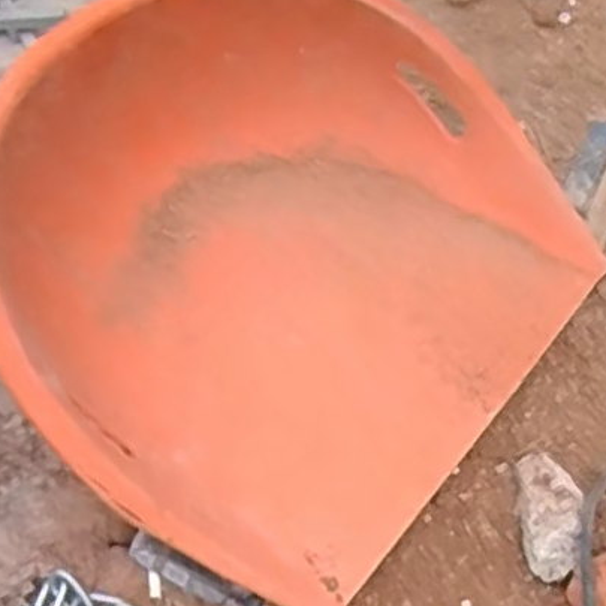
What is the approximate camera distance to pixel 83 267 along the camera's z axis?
0.67 m

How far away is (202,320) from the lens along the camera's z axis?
2.283 feet

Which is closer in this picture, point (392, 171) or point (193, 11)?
point (193, 11)

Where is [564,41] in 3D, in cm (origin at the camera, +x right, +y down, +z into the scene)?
(28.0, -28.0, 87.7)

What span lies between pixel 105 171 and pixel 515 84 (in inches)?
16.41

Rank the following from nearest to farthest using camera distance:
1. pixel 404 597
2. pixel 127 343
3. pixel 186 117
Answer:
pixel 404 597, pixel 127 343, pixel 186 117

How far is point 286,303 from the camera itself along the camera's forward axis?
71.1 cm

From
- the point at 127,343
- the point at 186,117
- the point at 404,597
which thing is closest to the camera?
the point at 404,597

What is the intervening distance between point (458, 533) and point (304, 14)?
42.7 cm

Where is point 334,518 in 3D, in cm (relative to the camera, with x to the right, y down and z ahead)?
(2.2, 14.9, 59.7)

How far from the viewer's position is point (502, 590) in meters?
0.59

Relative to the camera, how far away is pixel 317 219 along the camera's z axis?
74.8 cm

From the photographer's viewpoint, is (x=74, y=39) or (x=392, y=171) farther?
(x=392, y=171)

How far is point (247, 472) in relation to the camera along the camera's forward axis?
61.8 cm

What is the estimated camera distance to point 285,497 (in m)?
0.60

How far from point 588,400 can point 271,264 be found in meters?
0.28

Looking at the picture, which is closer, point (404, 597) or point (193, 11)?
point (404, 597)

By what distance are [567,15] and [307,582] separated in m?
0.66

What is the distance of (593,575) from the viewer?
54.6 centimetres

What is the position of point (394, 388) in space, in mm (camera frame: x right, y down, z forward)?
(71, 66, 663)

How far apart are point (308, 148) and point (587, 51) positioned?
13.35 inches

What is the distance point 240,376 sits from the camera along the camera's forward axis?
670 millimetres

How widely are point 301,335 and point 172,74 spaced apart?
0.24 m
